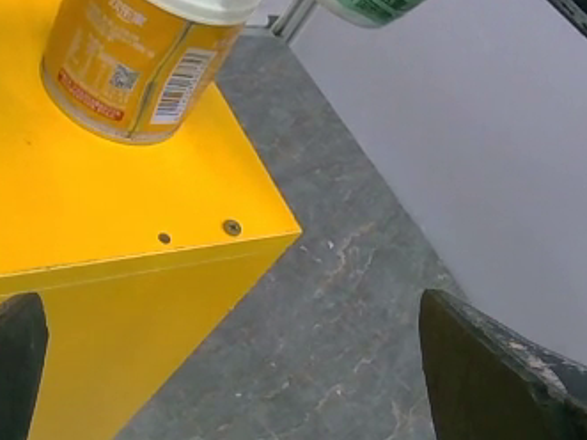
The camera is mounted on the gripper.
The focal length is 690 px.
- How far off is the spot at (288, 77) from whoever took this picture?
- 42.0 inches.
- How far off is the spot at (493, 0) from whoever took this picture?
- 36.3 inches.
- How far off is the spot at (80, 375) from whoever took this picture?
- 12.4 inches.
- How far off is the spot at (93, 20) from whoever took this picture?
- 9.4 inches.
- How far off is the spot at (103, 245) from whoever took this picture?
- 9.4 inches.
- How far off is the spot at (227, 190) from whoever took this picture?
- 11.4 inches.
